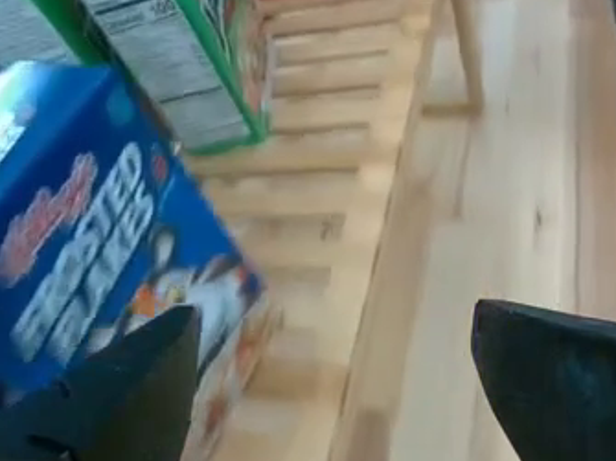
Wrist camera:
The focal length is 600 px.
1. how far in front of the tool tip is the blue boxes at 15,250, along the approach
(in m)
0.027 m
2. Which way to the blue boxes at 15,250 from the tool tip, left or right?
left
